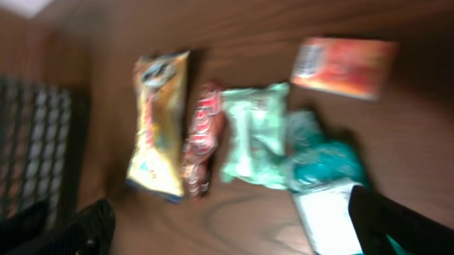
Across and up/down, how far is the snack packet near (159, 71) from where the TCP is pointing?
You'd go 3.5 inches left and 0.4 inches up.
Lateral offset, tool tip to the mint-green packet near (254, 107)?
Just about 1.3 inches right.
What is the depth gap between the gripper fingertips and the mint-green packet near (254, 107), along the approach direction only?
Something like 7.2 inches.
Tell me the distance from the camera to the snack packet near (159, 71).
Close to 12.1 inches.
